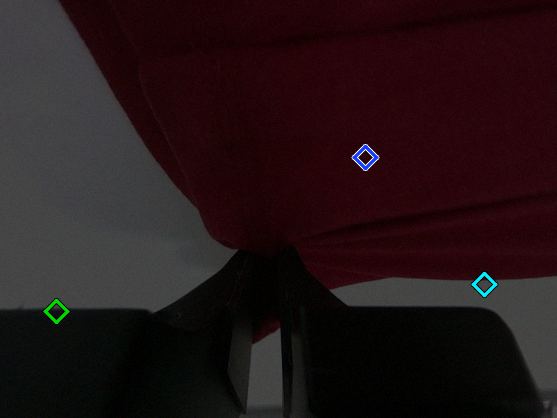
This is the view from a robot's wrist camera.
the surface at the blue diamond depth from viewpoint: 12 cm
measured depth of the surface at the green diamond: 3 cm
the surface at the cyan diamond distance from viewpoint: 18 cm
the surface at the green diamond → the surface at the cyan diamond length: 20 cm
